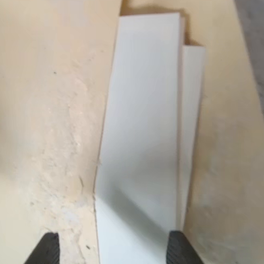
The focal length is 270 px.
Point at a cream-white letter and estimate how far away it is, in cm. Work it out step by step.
Location: (145, 105)
Edge pixels: (99, 158), (190, 170)
Size in the image = sqrt((190 - 99)^2 + (170 - 158)^2) = 92 px
Actual size ≈ 3.6 cm
Distance = focal length * actual size / size in the image = 270 * 3.6 / 92 = 10.6 cm
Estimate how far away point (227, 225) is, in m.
0.10
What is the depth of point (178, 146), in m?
0.10
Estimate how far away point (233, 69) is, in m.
0.09
